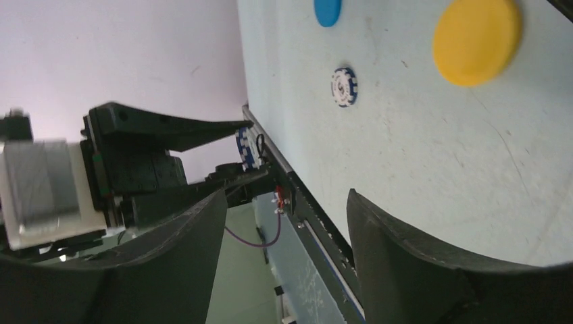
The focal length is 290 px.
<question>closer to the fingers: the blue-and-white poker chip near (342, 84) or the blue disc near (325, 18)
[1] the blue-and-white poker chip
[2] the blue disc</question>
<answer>[1]</answer>
